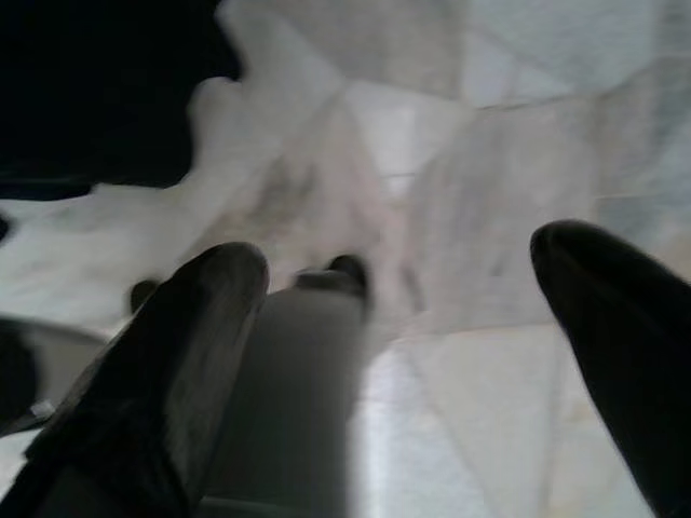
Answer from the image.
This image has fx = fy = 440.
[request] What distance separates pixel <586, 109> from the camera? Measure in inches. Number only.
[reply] 24.1
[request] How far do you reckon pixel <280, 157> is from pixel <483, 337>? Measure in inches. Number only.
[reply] 15.3
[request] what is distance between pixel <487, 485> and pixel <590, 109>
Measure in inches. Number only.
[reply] 22.0
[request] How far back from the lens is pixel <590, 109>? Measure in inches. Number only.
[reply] 24.1
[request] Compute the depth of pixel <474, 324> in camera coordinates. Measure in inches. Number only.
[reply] 24.5
